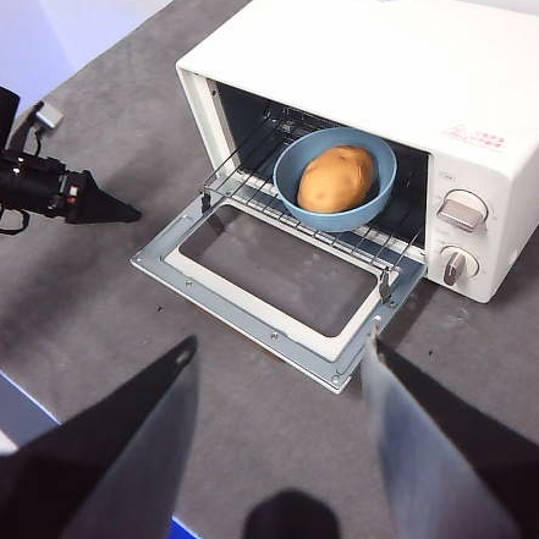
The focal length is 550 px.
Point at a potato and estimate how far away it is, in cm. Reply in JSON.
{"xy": [336, 181], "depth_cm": 51.6}
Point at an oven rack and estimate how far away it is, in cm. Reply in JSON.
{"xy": [238, 183], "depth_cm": 68.0}
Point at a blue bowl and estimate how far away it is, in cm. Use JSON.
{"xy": [290, 166], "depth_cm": 55.7}
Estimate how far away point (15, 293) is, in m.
0.677
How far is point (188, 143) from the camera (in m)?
0.805
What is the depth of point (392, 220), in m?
0.579
